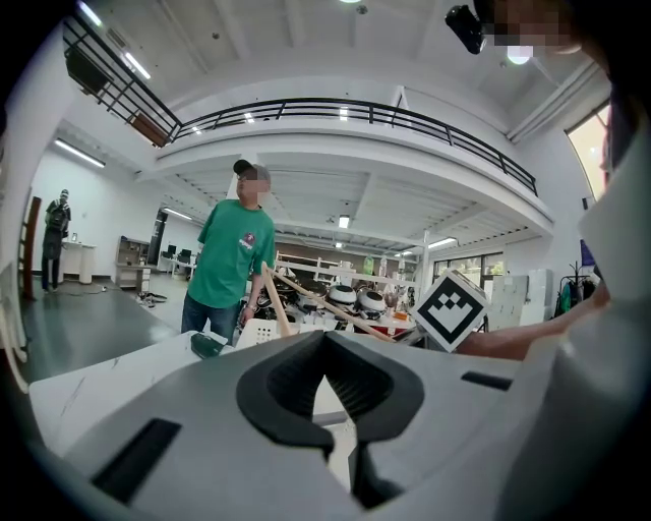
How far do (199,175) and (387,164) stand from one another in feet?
10.894

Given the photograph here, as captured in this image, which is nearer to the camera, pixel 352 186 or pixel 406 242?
pixel 406 242

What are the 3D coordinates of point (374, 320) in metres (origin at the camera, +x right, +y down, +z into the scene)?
(0.475, 0.586, 1.377)

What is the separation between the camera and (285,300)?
4.709ft

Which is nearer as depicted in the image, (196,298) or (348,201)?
(196,298)

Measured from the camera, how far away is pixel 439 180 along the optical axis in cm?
145.9

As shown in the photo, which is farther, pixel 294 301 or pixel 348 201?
pixel 348 201

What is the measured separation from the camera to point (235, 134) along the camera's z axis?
1449mm

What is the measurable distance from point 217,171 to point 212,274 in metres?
2.530

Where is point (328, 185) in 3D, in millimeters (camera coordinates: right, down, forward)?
(49, -1281, 2525)

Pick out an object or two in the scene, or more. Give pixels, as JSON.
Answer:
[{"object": "hanger", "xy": [275, 298]}]

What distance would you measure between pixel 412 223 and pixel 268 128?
137.38 inches

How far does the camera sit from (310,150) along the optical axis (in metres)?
1.459

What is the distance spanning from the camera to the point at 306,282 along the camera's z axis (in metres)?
1.543

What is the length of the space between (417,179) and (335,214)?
2.379 metres

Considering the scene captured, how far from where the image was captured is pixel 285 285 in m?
1.515

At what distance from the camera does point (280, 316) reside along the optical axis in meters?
0.332

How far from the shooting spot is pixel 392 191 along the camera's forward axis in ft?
7.589
